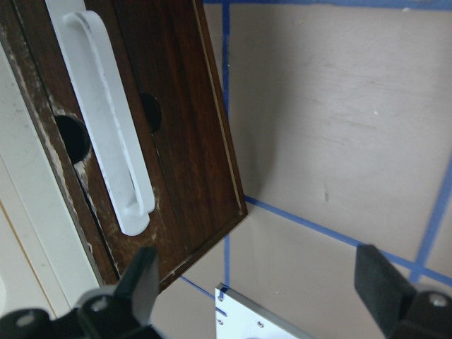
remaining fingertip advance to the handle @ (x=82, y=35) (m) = 0.102
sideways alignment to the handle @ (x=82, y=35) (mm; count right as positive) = -122
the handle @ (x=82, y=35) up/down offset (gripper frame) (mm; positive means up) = 115
